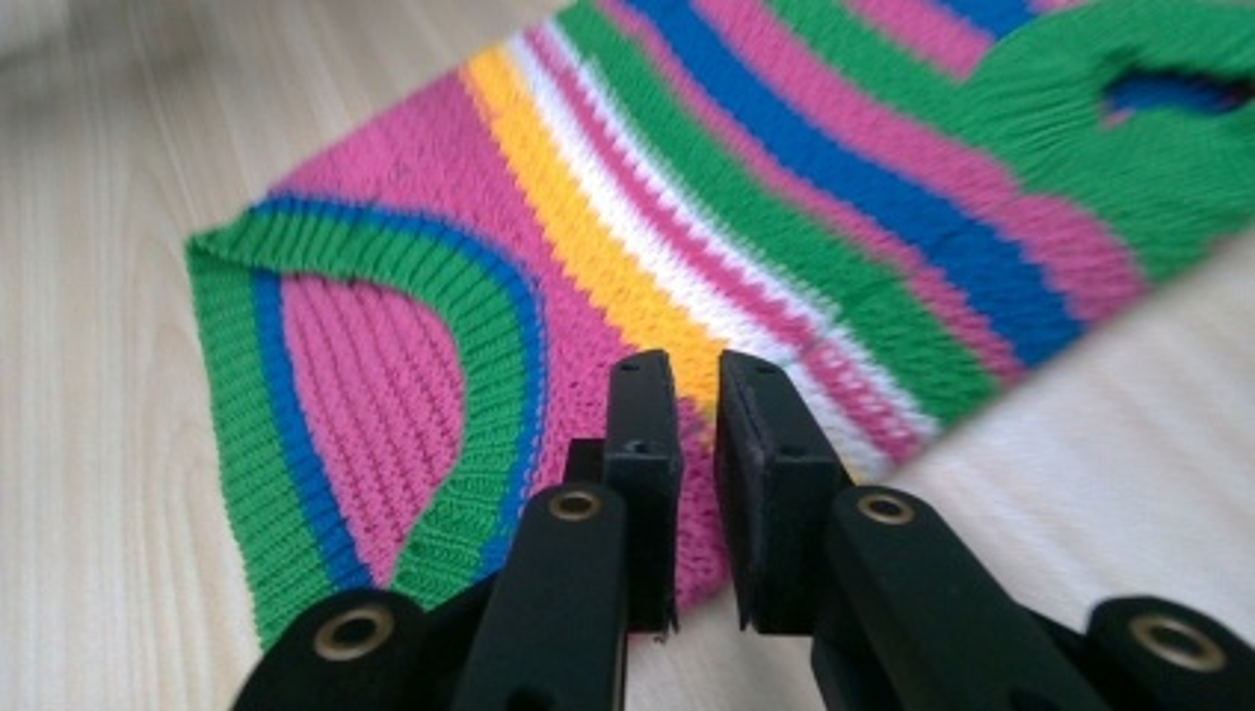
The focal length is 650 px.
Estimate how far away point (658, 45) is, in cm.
17.3
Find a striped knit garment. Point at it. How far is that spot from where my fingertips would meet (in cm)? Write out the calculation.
Where the fingertips would meet: pixel (677, 392), depth ≈ 11.2 cm
Striped knit garment: pixel (850, 188), depth ≈ 12.9 cm
Forward = object depth - fingertip depth = 12.9 - 11.2 = 1.7 cm
Right of the fingertips ≈ 3.6 cm
Down from the fingertips ≈ -4.0 cm
Total distance = sqrt(forward^2 + right^2 + down^2) = sqrt(1.7^2 + 3.6^2 + (-4.0)^2) = 5.6 cm
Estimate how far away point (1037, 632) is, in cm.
4.9
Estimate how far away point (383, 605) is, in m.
0.06
